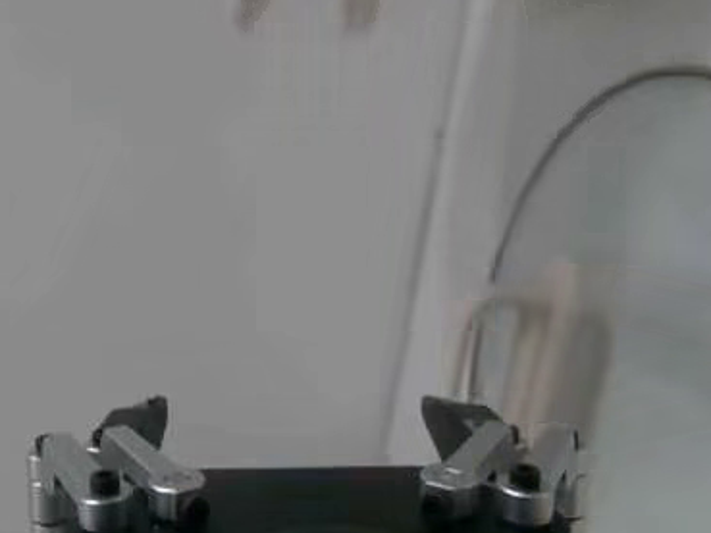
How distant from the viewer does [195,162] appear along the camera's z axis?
62.0 cm

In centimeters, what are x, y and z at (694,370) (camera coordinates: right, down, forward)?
(12.1, 3.7, 24.8)

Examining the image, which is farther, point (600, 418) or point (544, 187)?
point (544, 187)

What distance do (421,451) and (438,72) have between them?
35.7 centimetres

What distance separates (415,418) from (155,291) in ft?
0.946

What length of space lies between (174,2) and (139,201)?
7.73 inches

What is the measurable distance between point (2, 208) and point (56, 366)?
176mm

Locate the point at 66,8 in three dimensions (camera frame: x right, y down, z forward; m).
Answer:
(-0.280, -0.251, 0.576)

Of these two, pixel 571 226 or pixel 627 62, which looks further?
pixel 571 226

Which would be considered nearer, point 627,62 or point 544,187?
point 627,62

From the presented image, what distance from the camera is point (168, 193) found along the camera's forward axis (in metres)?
0.623

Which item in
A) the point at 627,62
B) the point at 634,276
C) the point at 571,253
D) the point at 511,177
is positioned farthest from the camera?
the point at 511,177

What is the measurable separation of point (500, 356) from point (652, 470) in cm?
15.1

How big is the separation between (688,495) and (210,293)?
19.21 inches

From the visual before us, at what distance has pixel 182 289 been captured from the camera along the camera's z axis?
642mm

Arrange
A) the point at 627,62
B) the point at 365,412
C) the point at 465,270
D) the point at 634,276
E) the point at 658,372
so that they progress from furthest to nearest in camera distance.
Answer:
the point at 365,412 → the point at 465,270 → the point at 627,62 → the point at 634,276 → the point at 658,372

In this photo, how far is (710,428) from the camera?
23.7cm

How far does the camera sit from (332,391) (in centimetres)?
67.9

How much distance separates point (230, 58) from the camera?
607 millimetres

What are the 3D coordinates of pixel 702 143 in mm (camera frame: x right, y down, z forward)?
(130, -47, 261)

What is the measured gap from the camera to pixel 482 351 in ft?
1.439

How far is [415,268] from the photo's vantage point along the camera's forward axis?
0.662m

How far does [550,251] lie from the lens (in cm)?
36.9
